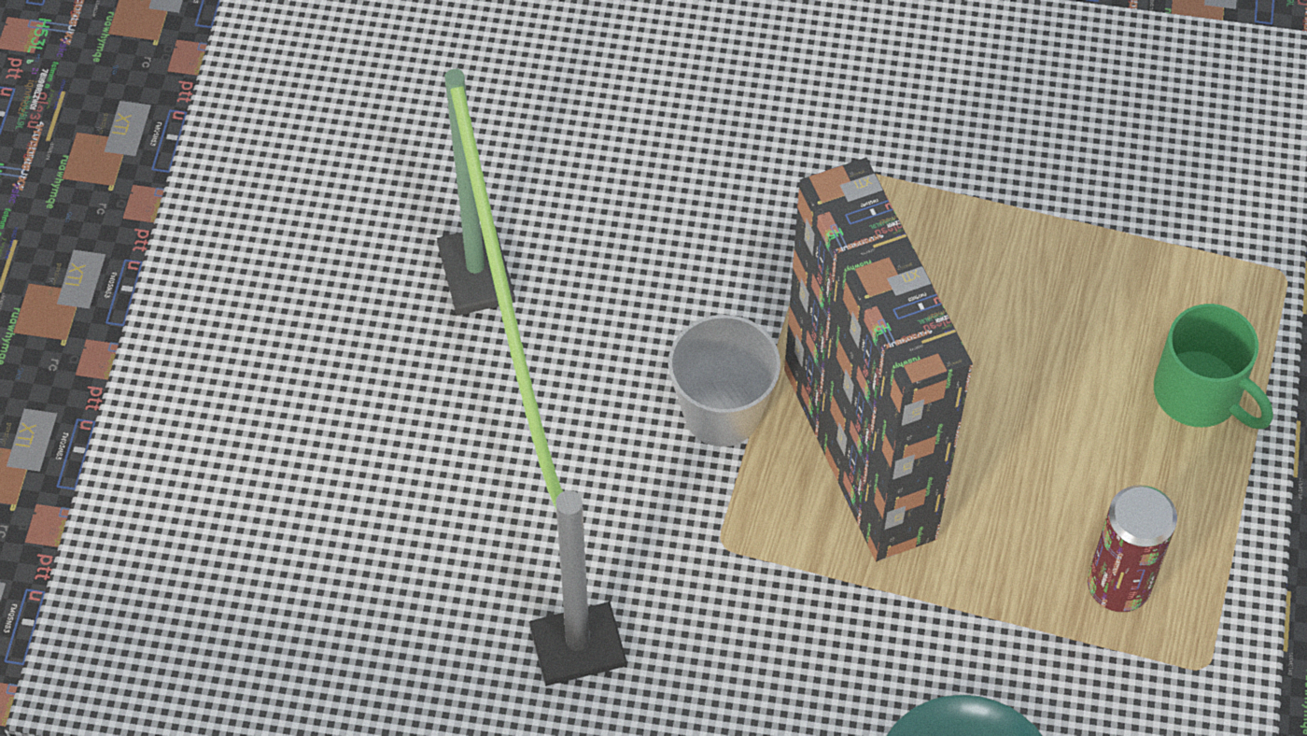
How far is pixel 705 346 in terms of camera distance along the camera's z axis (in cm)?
233.0

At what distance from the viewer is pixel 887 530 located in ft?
7.364

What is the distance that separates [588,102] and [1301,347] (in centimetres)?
121.9

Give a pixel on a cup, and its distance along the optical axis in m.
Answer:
[723, 377], 2.368 m

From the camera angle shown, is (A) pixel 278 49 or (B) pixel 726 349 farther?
(A) pixel 278 49

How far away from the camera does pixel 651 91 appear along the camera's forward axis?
2523mm

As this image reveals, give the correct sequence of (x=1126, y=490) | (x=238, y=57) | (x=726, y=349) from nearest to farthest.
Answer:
(x=1126, y=490) < (x=726, y=349) < (x=238, y=57)

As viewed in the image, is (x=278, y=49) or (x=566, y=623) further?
(x=278, y=49)

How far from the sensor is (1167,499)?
7.127 ft

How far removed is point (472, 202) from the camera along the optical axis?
7.596 ft

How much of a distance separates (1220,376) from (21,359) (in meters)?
1.594

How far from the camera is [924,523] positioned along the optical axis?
7.423 ft

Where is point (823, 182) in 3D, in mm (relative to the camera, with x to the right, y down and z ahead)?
(130, -141, 2117)

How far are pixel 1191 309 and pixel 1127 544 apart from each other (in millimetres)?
255

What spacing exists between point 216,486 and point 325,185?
1.011 ft

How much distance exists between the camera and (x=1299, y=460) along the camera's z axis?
3295 millimetres

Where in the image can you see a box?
(874,359)

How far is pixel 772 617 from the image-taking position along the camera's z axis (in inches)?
89.34

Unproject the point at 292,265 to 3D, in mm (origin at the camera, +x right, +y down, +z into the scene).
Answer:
(-316, -89, 2434)
